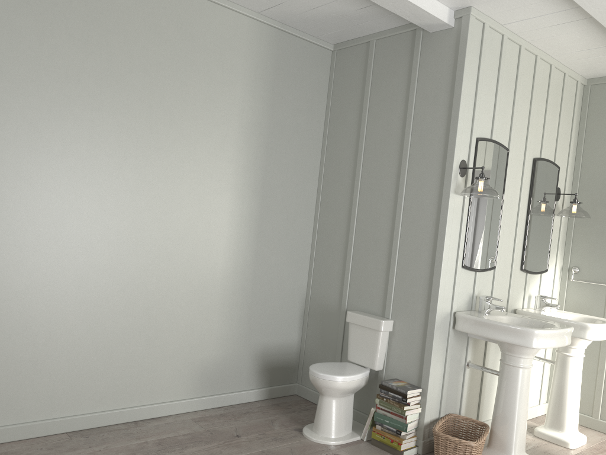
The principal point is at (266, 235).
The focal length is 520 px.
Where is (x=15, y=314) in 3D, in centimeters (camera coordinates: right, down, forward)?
(-136, 43, 283)

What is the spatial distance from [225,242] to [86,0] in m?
1.70

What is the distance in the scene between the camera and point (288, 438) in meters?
3.30

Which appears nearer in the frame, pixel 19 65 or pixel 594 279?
pixel 19 65

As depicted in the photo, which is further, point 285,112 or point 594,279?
point 594,279

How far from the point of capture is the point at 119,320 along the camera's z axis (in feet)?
10.5

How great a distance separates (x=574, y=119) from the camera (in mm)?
4220

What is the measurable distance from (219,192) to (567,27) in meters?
2.48

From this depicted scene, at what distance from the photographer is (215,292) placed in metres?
3.62

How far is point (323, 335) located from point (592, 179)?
8.25 feet

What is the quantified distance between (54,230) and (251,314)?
1.53 meters

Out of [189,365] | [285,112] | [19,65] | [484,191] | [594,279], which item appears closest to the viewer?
[19,65]

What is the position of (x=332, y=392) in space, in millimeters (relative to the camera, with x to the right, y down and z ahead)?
(419, 988, 3301)

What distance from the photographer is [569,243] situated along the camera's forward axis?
14.1 ft

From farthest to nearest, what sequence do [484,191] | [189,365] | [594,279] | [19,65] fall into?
[594,279] > [189,365] > [484,191] > [19,65]

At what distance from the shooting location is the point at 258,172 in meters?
3.77

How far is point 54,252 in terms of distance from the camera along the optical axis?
293 centimetres

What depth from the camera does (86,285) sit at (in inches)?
120

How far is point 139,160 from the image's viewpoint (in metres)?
3.20

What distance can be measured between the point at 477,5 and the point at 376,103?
88 centimetres

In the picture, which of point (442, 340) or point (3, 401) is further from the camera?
point (442, 340)

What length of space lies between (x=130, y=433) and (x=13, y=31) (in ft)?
7.65

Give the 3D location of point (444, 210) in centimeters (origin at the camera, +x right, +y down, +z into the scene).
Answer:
(110, -16, 324)
